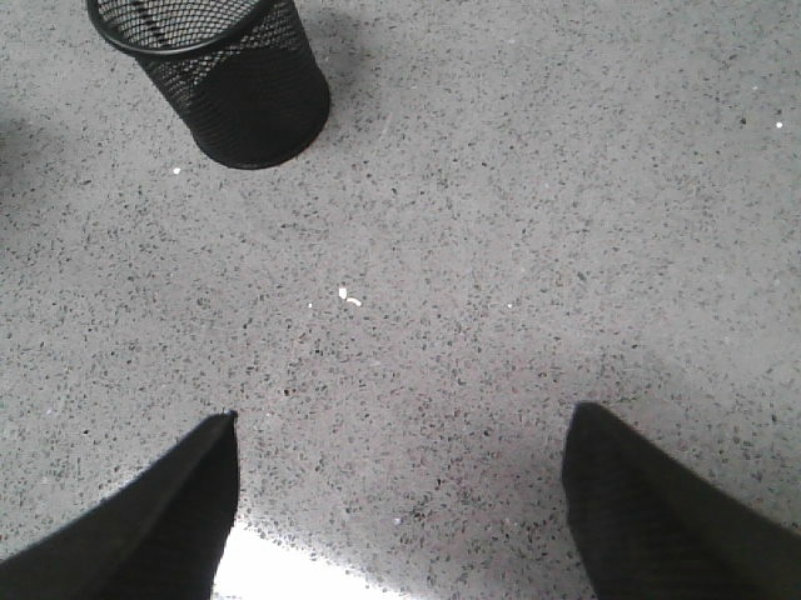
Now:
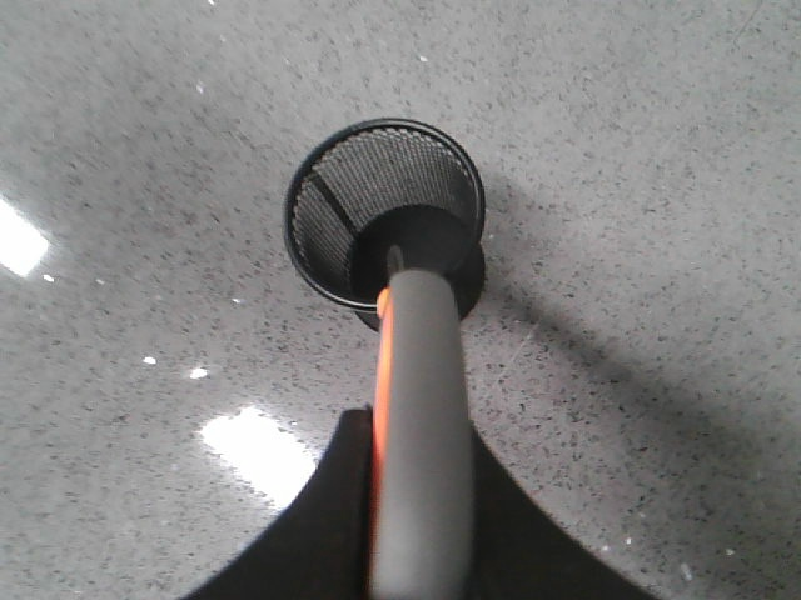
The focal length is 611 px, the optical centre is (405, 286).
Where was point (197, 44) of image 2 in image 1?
out of view
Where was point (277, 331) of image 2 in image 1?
[134, 199]
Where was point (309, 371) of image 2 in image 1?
[176, 224]
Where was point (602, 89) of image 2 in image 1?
out of view
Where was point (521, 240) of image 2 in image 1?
[358, 56]
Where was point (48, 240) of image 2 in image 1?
out of view
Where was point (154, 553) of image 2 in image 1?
[41, 444]
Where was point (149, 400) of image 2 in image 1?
[8, 301]
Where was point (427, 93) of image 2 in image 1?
out of view
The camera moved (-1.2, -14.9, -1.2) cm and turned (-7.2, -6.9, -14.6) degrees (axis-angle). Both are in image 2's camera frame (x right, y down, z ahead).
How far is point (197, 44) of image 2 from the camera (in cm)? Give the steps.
In image 1: out of view, so can't triangulate
Depth by eye ~ 42.3 cm
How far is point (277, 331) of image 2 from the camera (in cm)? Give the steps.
In image 1: (134, 199)
Lens distortion: small
Without the rotation = (134, 199) rotated by (7.2, 6.9, 14.6) degrees = (250, 69)
Shift in y = 69 - 331 = -262 px
Pixels from centre = 69 - 286 = -217 px
Depth = (focal length * move down - pixels from centre * move ahead) / shift = (611 * (-14.9) - (-217) * (-1.2)) / (-262) = (-9103.9 - 260.4) / (-262) = -9364.3 / (-262) = 35.7 cm
